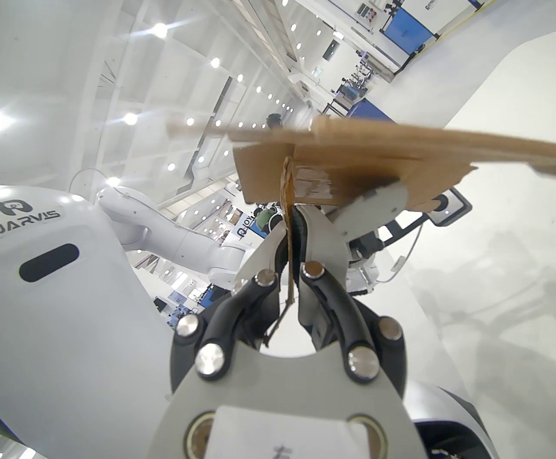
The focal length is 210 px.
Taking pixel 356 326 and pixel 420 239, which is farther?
pixel 420 239

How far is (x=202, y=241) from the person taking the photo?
19.80 inches

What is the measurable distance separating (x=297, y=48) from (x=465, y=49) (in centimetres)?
450.0

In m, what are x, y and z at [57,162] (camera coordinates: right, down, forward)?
(-3.499, -0.883, 2.936)

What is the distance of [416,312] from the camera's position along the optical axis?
324mm

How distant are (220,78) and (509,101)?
5975 mm

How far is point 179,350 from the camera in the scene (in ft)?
0.21

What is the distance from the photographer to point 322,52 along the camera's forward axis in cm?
557.1

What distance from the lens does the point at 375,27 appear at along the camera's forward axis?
14.495 feet

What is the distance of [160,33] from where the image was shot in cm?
330.7

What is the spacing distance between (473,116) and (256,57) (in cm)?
660.3

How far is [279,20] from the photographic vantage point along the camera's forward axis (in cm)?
484.1

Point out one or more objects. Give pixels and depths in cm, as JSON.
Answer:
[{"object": "white label", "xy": [283, 442], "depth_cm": 4.3}]

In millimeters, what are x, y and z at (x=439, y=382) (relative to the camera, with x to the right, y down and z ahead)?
(188, 197, 240)

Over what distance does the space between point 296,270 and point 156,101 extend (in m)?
5.25

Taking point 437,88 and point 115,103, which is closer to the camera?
point 437,88

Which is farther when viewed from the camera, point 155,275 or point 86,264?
point 155,275

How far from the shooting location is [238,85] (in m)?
5.74
